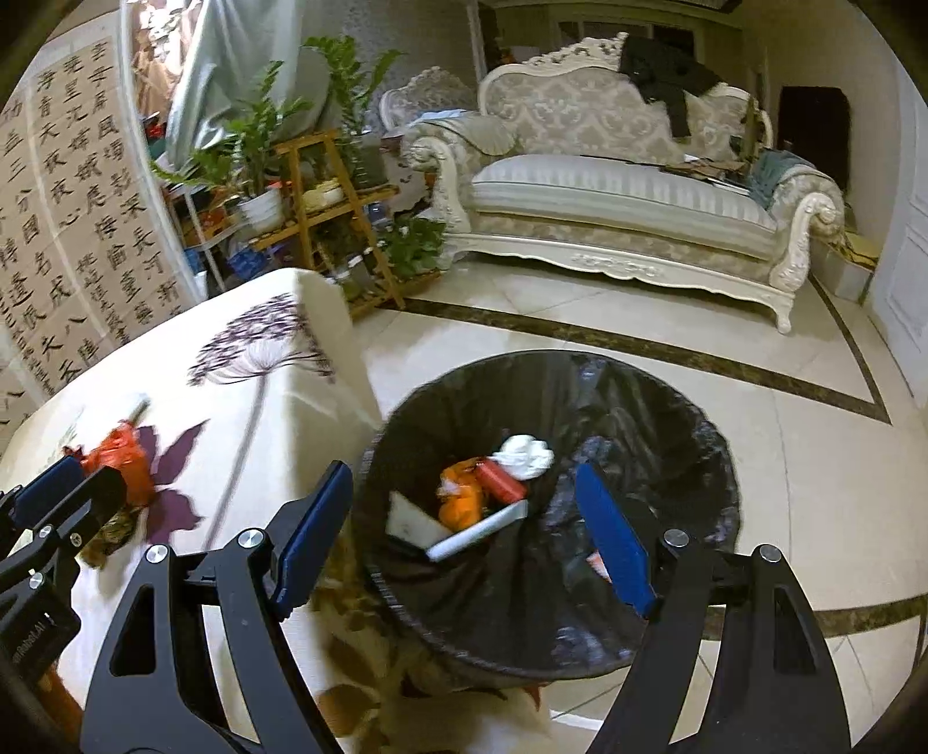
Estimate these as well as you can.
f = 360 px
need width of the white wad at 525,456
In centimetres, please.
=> 4.5 centimetres.
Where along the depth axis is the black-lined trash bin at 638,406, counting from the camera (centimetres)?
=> 29.2 centimetres.
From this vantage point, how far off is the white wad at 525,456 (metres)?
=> 0.308 metres.
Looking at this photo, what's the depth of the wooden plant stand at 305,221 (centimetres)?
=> 102.4 centimetres.
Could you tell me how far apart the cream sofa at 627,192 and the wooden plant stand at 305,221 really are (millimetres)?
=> 1125 millimetres.
